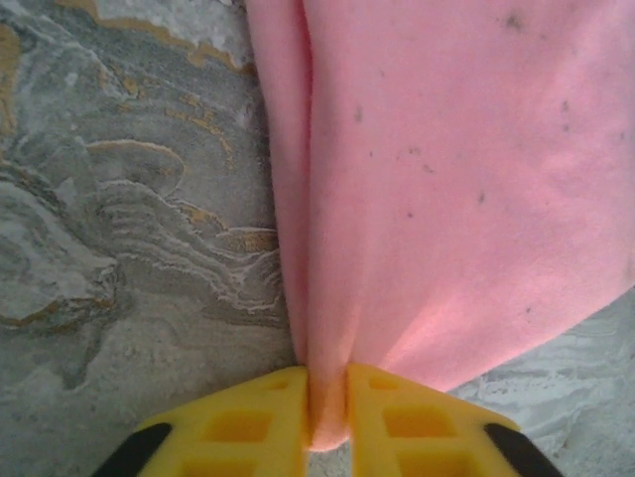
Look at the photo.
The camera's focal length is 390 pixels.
Locate the pink cloth with one point. If something is missing from the image, reply "skip".
=> 446,179
I'm wondering how far the surface at 469,27 is from the surface at 367,292. [inches] Tell me briefly.
=> Around 2.9 inches, point to point.
